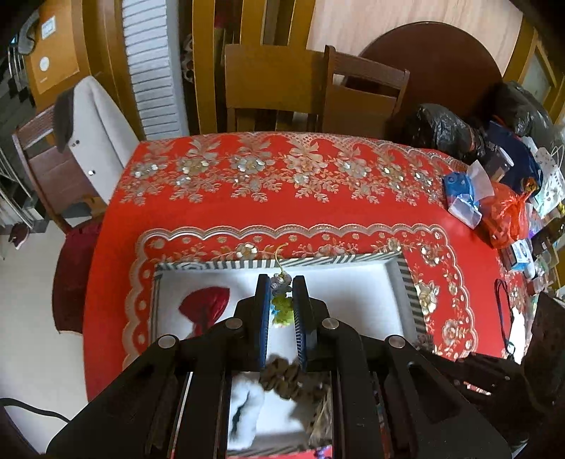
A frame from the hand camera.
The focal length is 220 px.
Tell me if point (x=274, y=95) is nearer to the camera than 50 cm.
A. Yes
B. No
B
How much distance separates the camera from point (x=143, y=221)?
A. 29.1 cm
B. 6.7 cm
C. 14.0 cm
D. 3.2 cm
A
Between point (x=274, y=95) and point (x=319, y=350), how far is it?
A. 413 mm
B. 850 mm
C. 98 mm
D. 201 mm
B
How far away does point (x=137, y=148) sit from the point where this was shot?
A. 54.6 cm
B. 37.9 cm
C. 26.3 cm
B
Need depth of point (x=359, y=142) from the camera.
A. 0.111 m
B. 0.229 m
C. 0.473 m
C
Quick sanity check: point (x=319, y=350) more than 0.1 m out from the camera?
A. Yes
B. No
B
